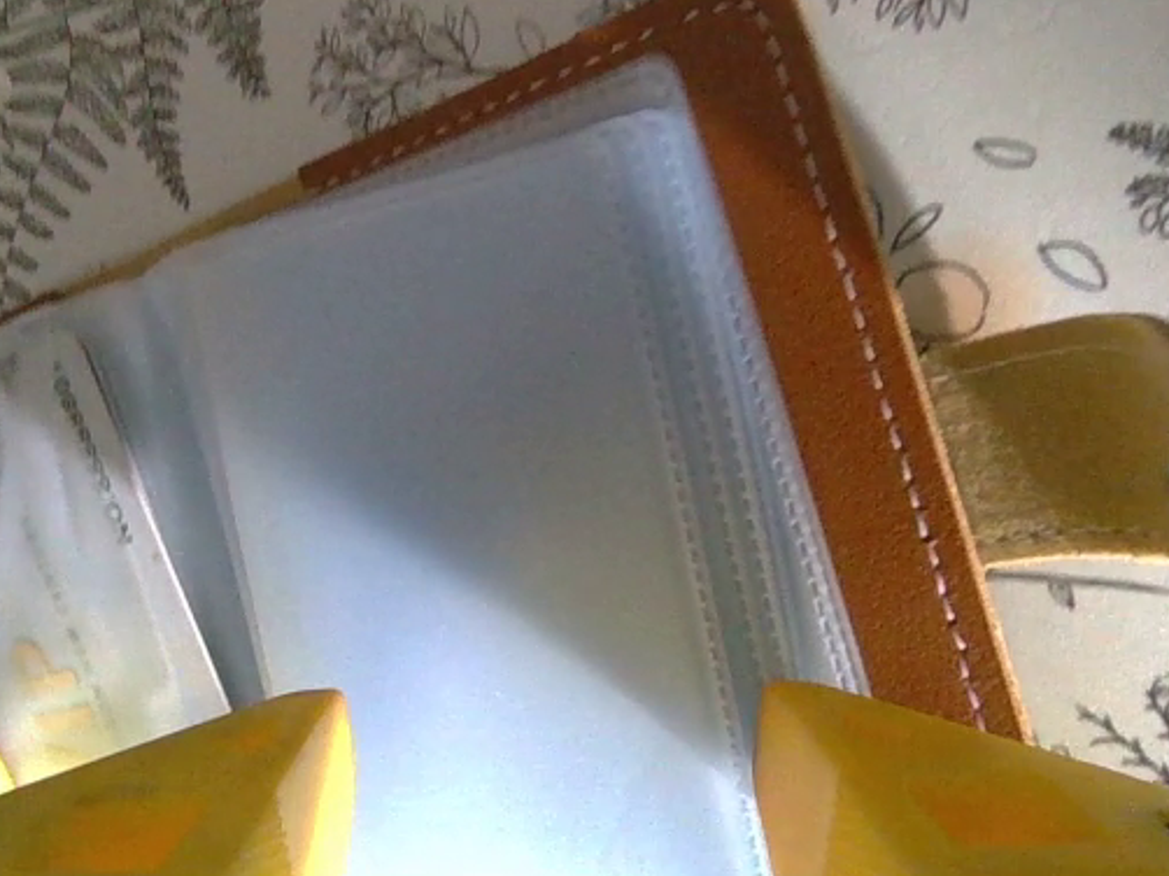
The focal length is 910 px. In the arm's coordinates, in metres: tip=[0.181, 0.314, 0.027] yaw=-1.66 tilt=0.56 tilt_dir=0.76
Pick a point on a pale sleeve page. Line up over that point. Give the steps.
Pale sleeve page: at (469, 460)
Going straight down, the gripper lands at: (594, 695)
Error right in the image: about -0.013 m
Error up in the image: about 0.027 m
Image right, in the arm's axes = (cos(yaw), sin(yaw)) = (cos(-1.66), sin(-1.66)) = (-0.089, -0.996)
Image up, in the arm's axes = (-sin(yaw), cos(yaw)) = (0.996, -0.089)
Move = error right * image right + error up * image up = -0.013 * (-0.089, -0.996) + 0.027 * (0.996, -0.089) = (0.028, 0.011) m
Goal = tip + move = (0.181, 0.314) + (0.028, 0.011) = (0.209, 0.325) m
Length of the move = sqrt(0.028^2 + 0.011^2) = 0.030 m
Already lined up (within 0.02 m)? 0.030 >= 0.02, so no
